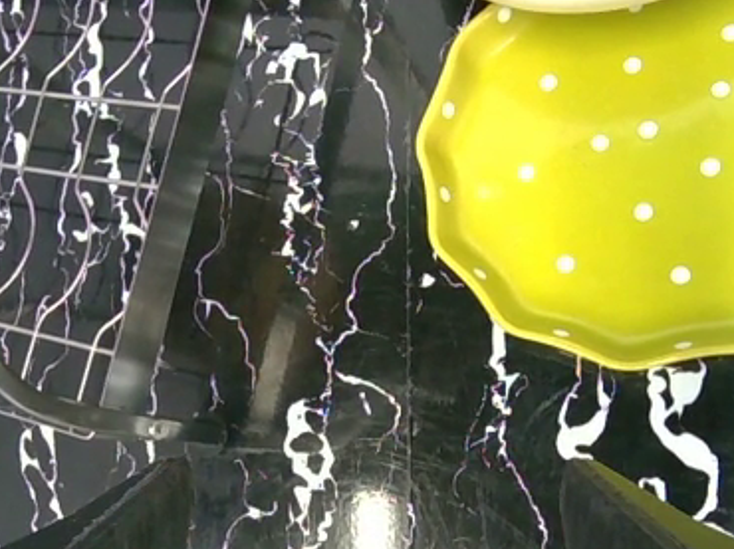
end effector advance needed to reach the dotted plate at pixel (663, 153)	20.5 cm
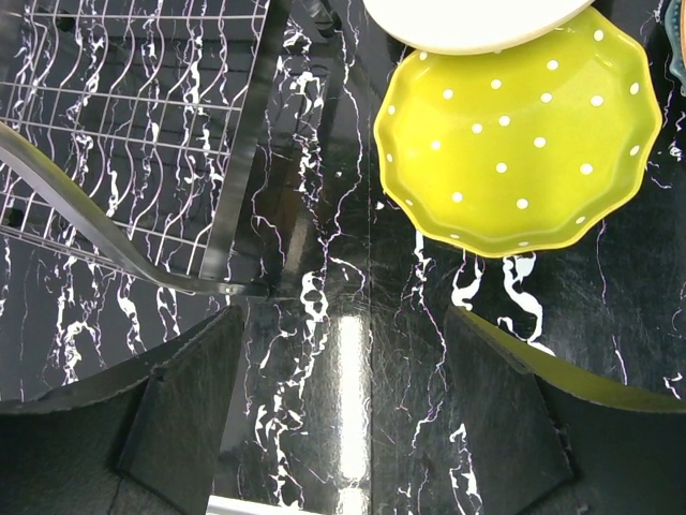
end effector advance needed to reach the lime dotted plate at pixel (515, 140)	19.2 cm
